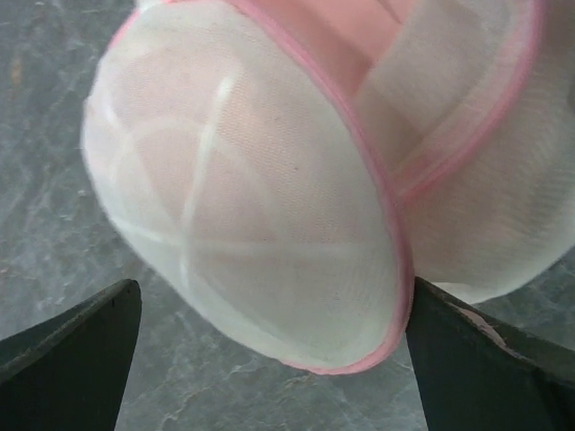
Where is the bag at pixel [340, 148] left-right relative to the gripper fingers, and how far? Roughly is fine. That's 2 centimeters to the right.
How much distance separates the camera from the bag at pixel [340, 148]? Roughly is fine. 13 centimeters.
